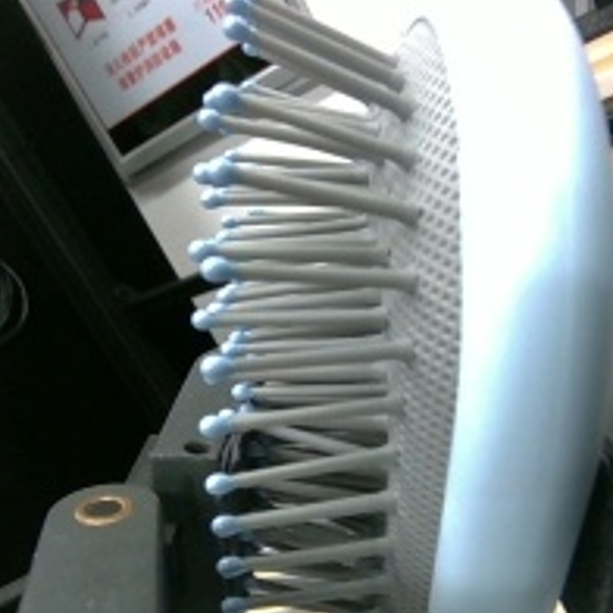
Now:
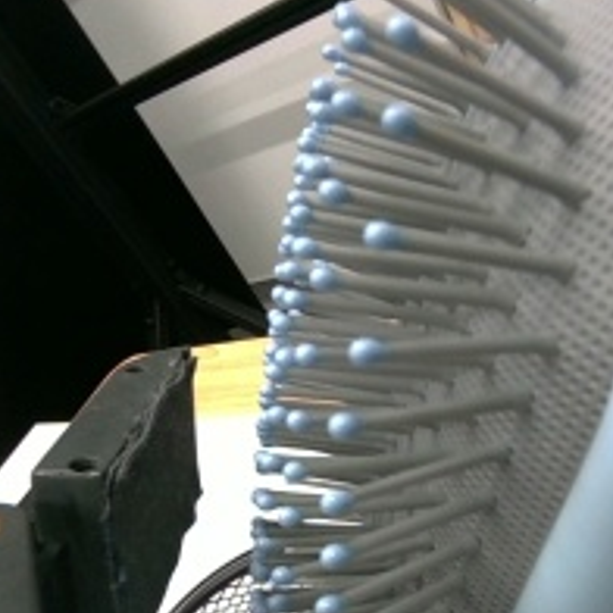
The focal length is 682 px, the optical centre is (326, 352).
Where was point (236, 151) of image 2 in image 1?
hidden
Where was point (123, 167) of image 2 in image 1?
[175, 347]
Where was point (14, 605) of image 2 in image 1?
on the gripper
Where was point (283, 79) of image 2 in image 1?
hidden
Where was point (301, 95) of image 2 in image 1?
hidden
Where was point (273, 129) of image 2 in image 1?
hidden
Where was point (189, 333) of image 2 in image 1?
hidden
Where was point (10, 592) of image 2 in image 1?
on the gripper
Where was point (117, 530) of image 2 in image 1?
on the gripper
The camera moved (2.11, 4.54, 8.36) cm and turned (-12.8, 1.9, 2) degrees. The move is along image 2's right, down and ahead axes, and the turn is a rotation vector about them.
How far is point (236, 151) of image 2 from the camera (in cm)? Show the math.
Same point in image 1: hidden, so can't triangulate
Depth by eye: about 154.6 cm
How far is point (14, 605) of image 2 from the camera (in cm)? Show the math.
Same point in image 1: it moves with the camera, so can't triangulate
Depth by eye: about 5.7 cm
